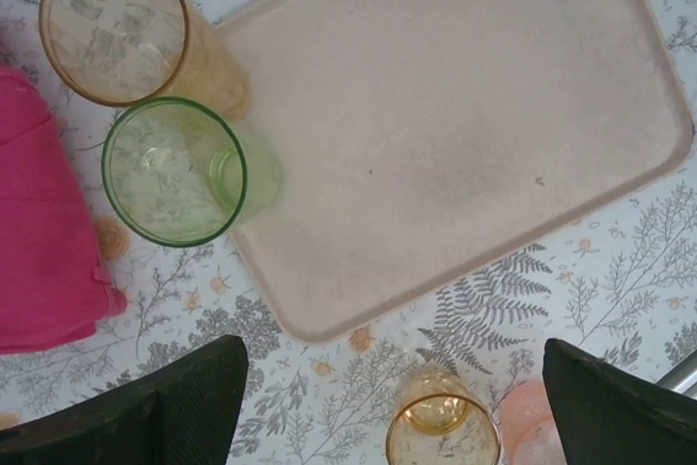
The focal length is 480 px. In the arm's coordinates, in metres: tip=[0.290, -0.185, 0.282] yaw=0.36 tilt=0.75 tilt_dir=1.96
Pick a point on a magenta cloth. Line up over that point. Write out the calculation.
Magenta cloth: pixel (43, 236)
Where the gripper would land: (405, 270)
Error right in the picture ≈ -0.274 m
Error up in the picture ≈ 0.030 m
Picture right, in the arm's axes = (cos(yaw), sin(yaw)) = (cos(0.36), sin(0.36)) = (0.936, 0.352)
Picture up, in the arm's axes = (-sin(yaw), cos(yaw)) = (-0.352, 0.936)
Move = error right × picture right + error up × picture up = -0.274 × (0.936, 0.352) + 0.030 × (-0.352, 0.936) = (-0.267, -0.068) m
Target = tip + move = (0.290, -0.185) + (-0.267, -0.068) = (0.023, -0.253) m
Distance to move = √((-0.267)² + (-0.068)²) = 0.276 m
Lined up before the move (within 0.02 m)? 0.276 ≥ 0.02, so no
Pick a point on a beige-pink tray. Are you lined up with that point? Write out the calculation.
Beige-pink tray: pixel (467, 126)
Where the gripper would land: (405, 270)
Error right in the picture ≈ 0.051 m
Error up in the picture ≈ 0.120 m
Picture right, in the arm's axes = (cos(yaw), sin(yaw)) = (cos(0.36), sin(0.36)) = (0.936, 0.352)
Picture up, in the arm's axes = (-sin(yaw), cos(yaw)) = (-0.352, 0.936)
Move = error right × picture right + error up × picture up = 0.051 × (0.936, 0.352) + 0.120 × (-0.352, 0.936) = (0.005, 0.130) m
Target = tip + move = (0.290, -0.185) + (0.005, 0.130) = (0.295, -0.055) m
Distance to move = √(0.005² + 0.130²) = 0.130 m
Lined up (within 0.02 m)? 0.130 ≥ 0.02, so no
